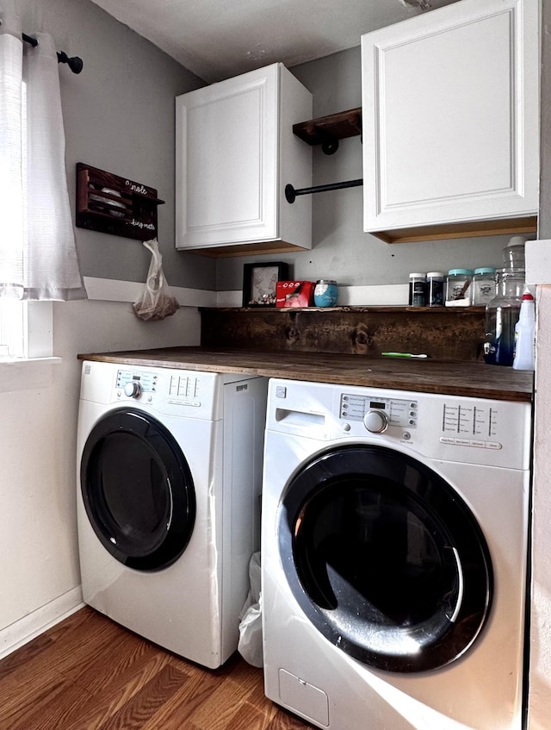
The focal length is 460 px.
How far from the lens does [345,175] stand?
2062 millimetres

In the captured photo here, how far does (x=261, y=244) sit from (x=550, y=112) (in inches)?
53.8

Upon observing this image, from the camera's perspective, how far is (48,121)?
1.54 m

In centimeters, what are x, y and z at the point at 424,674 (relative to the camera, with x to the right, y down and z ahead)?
(35, 73, 109)

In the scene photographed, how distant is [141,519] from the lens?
5.15 ft

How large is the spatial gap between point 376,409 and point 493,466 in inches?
11.2

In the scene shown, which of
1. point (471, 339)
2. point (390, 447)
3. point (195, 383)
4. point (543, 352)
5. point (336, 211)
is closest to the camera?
point (543, 352)

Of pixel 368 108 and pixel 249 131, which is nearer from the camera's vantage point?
pixel 368 108

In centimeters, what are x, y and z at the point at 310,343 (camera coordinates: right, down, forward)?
(16, -10, 209)

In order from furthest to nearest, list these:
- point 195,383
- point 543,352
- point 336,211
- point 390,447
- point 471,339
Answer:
point 336,211 > point 471,339 > point 195,383 > point 390,447 > point 543,352

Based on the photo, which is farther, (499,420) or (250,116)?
(250,116)

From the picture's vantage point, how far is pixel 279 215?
1907 mm

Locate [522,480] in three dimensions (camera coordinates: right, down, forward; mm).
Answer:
(518, 242, 962)

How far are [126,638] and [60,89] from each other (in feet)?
6.56

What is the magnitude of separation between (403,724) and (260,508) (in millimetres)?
711

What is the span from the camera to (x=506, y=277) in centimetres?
161

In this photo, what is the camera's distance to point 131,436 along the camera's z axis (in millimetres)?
1560

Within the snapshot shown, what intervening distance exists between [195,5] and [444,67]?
38.9 inches

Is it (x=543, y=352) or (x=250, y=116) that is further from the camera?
(x=250, y=116)

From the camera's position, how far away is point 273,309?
7.00ft

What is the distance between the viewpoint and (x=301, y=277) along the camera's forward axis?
2.20 m

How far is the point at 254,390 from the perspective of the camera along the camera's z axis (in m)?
1.55

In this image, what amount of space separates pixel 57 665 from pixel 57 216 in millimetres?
1495
